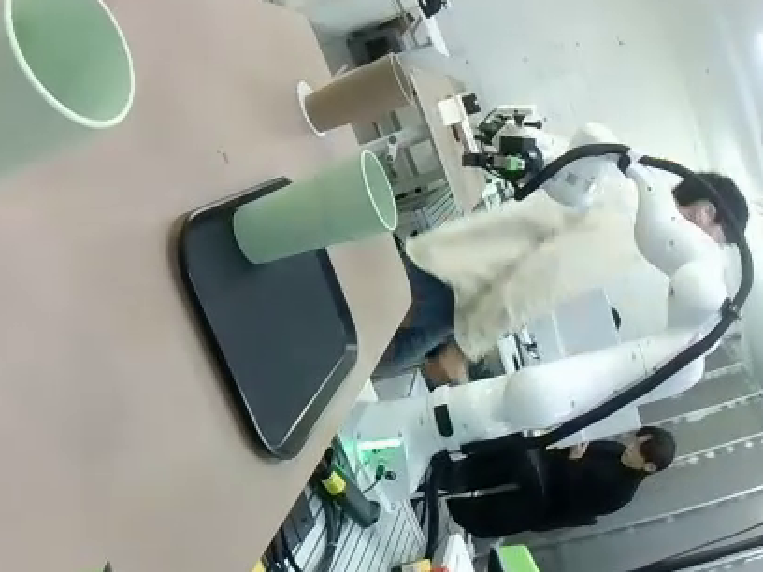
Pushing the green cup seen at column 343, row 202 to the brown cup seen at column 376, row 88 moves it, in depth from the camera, farther
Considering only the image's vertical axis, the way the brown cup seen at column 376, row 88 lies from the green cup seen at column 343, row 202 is up.
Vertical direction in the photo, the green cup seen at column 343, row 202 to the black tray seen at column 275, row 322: down.
